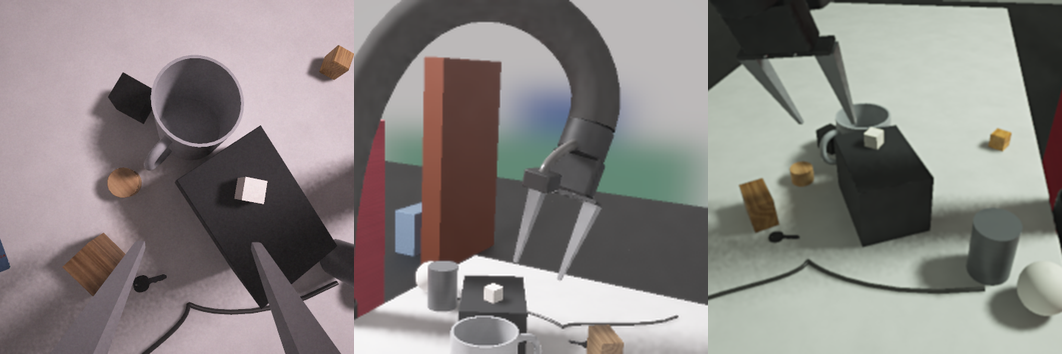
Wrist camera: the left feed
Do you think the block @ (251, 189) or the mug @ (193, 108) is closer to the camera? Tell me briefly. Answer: Pretty sure it's the block.
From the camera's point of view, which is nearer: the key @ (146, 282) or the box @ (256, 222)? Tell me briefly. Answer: The box is closer to the camera.
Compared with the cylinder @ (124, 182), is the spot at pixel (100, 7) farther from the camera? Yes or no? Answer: Yes
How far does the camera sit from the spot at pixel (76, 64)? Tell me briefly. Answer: About 27.0 centimeters from the camera.
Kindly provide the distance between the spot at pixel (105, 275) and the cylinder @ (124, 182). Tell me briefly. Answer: Straight line: 9.9 centimeters.
